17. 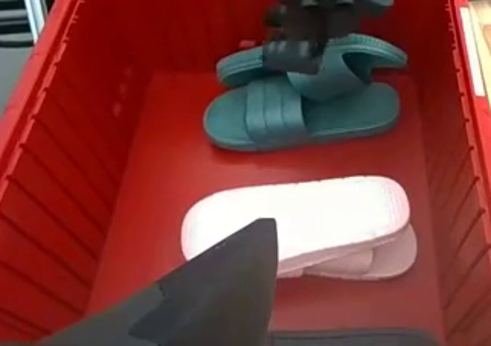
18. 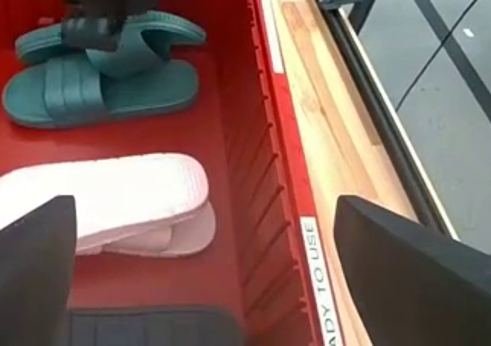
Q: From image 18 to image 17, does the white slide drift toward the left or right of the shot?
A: Right.
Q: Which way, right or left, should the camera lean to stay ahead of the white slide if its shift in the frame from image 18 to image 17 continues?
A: Right.
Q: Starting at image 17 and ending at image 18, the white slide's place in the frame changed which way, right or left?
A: Left.
